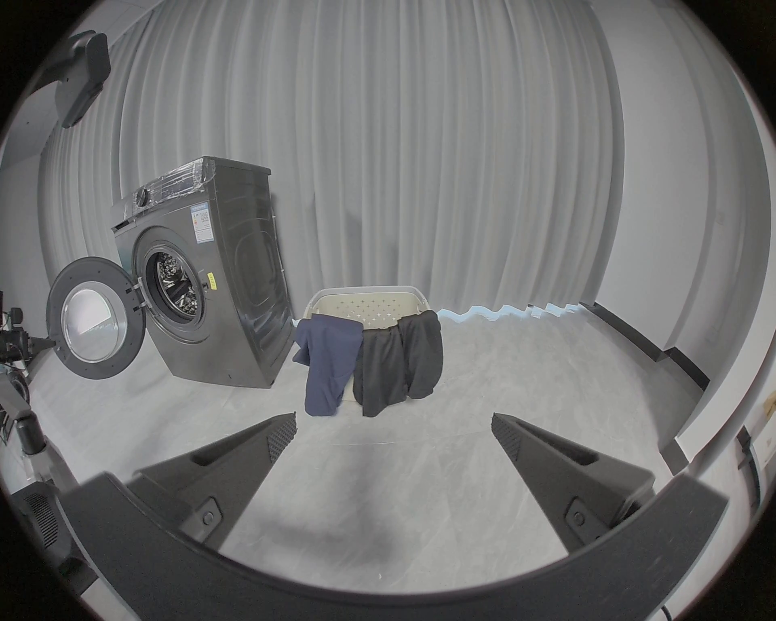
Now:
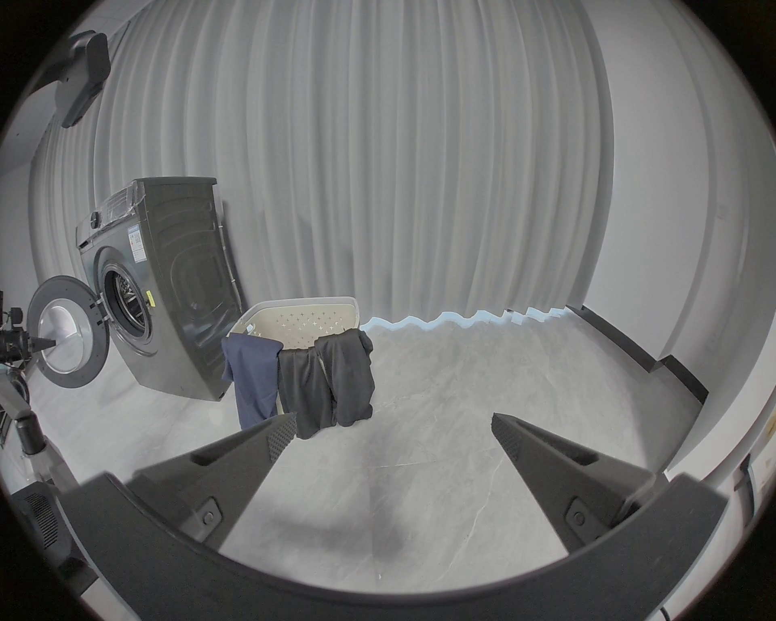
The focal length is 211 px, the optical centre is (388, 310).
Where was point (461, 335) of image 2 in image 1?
[491, 326]
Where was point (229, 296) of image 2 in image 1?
[279, 286]
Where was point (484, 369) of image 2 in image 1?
[516, 355]
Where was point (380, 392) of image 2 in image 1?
hidden
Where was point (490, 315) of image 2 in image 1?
[514, 309]
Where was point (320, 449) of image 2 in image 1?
[385, 426]
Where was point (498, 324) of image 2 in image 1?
[521, 317]
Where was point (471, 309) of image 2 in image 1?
[498, 303]
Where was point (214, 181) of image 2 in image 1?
[269, 171]
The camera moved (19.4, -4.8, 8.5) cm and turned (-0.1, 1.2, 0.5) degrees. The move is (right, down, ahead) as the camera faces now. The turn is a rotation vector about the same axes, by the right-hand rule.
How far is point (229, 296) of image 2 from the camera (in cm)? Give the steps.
Match in image 1: (279, 286)
Lens distortion: too large to triangulate
Depth by eye: about 80.9 cm
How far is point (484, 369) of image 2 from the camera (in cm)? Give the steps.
Match in image 1: (516, 355)
Lens distortion: too large to triangulate
Depth by eye: about 88.5 cm
